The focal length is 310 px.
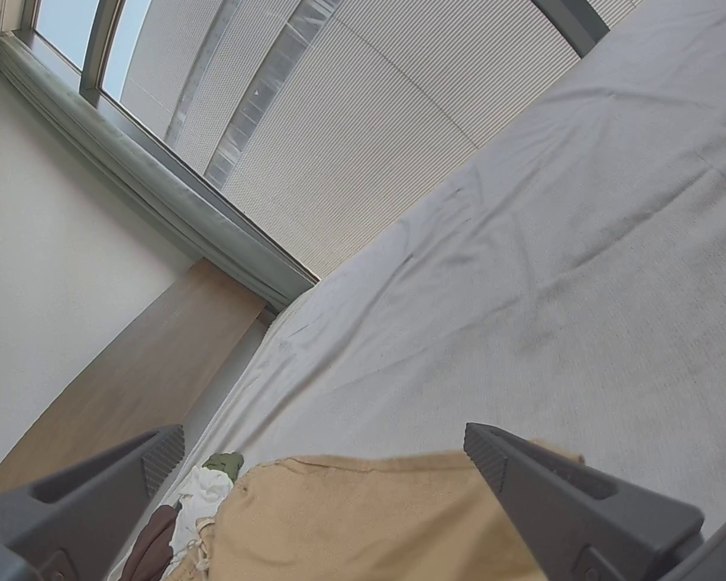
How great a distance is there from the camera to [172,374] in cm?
99.4

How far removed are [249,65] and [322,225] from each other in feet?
2.337

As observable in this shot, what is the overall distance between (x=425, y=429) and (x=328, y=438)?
17.3 cm

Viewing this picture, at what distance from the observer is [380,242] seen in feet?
3.086

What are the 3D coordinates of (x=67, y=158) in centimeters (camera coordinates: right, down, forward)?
(-155.1, -69.1, 108.1)

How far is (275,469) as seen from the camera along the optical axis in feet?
1.333

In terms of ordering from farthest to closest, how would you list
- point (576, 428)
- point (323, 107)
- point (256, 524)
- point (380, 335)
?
point (323, 107), point (380, 335), point (256, 524), point (576, 428)

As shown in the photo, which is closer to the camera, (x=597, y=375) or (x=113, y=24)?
(x=597, y=375)

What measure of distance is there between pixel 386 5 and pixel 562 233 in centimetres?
94.0

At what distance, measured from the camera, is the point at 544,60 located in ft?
2.401

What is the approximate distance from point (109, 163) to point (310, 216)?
1016 mm

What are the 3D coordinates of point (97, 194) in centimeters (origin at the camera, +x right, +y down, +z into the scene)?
(-131.9, -47.6, 114.8)

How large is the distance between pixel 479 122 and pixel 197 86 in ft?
3.687

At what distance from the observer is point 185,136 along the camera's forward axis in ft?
3.824

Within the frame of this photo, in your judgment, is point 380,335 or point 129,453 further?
point 380,335

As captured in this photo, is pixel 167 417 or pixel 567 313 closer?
pixel 567 313

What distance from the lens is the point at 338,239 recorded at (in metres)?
1.308

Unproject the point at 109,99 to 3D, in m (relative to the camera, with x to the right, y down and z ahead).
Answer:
(-1.301, -1.003, 1.090)

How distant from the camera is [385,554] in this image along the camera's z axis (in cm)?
17.0

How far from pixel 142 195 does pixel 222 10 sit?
2.855 ft

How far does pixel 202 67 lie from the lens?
3.133 feet

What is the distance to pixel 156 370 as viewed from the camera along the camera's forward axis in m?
0.963

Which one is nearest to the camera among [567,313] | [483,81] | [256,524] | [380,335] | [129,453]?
[129,453]
